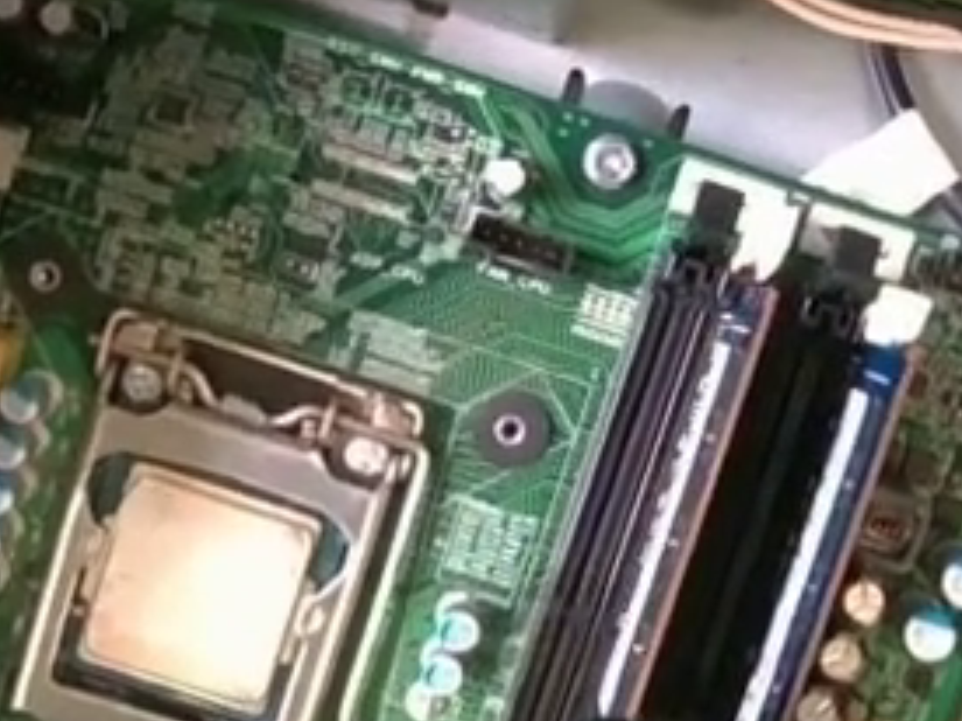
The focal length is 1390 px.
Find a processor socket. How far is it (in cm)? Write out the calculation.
Position in the image: (236, 526)
Edge pixels: (64, 527), (383, 608)
Apparent size = sqrt((383 - 64)**2 + (608 - 527)**2) = 329 px
Real size ~ 5.0 cm
Depth = focal length * real size / apparent size = 1390 * 5.0 / 329 = 21.1 cm
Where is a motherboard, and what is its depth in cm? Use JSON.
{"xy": [145, 421], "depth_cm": 21.0}
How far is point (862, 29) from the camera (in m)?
0.209
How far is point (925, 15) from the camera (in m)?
0.209
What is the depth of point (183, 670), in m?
0.213
